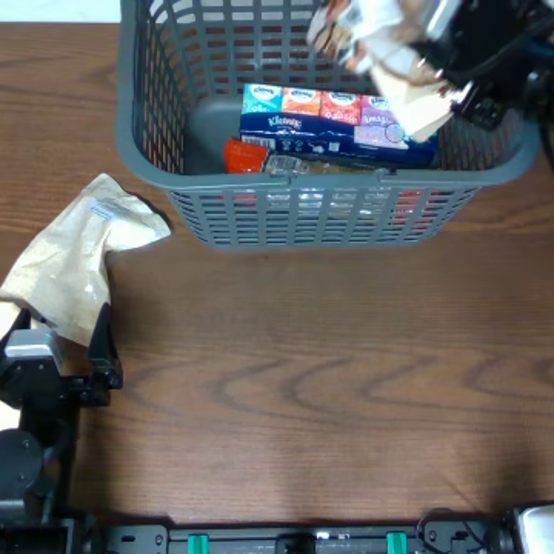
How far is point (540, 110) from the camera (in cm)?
52.1
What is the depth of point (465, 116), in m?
0.553
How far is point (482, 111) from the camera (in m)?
0.567
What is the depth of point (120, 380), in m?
0.728
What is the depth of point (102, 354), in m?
0.690
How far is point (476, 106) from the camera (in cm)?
55.6
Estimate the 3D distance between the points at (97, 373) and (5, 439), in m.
0.130
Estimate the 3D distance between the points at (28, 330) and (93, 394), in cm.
11.2
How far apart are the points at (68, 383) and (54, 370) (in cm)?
2.2
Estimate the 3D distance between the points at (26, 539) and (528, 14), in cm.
60.8
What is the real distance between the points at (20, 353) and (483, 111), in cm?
51.9
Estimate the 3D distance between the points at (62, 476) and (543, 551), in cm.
45.2
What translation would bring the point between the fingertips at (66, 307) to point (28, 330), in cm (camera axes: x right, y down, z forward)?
-4.0, 2.4, -0.4
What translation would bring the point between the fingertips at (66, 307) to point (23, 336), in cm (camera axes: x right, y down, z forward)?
-4.4, 3.1, -0.4
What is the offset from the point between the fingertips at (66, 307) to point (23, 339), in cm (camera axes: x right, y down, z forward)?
-4.4, 3.4, -0.5
